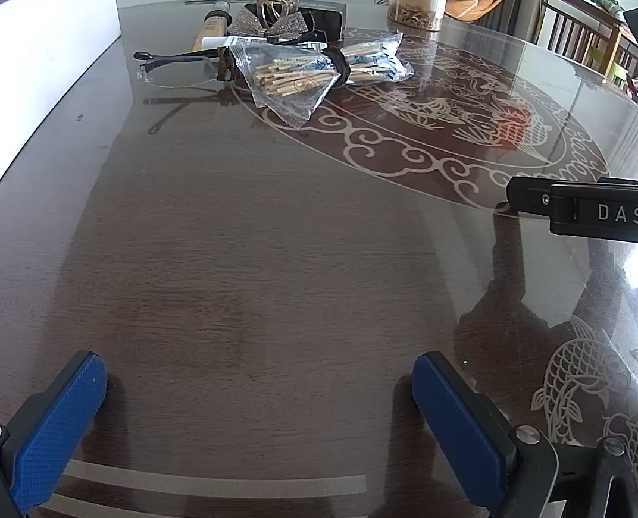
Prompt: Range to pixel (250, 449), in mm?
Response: 100 mm

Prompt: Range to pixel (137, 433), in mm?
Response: 96 mm

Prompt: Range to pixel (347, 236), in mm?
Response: 160 mm

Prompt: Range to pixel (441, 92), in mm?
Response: 282 mm

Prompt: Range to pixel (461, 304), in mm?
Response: 144 mm

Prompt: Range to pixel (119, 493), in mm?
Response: 82 mm

